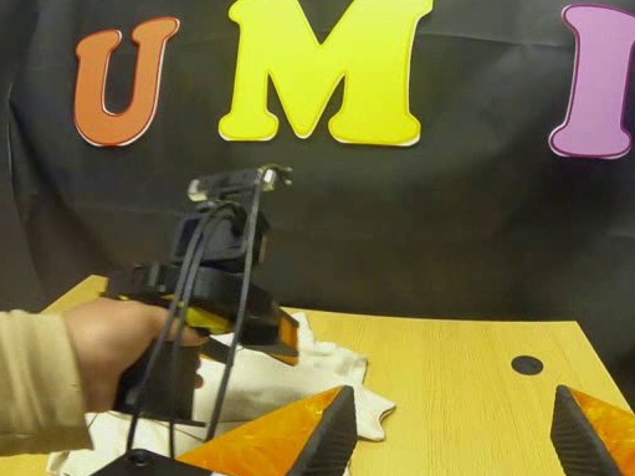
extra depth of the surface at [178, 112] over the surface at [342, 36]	4 inches
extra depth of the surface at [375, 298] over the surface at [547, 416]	13 inches
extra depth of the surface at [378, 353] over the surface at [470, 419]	7 inches
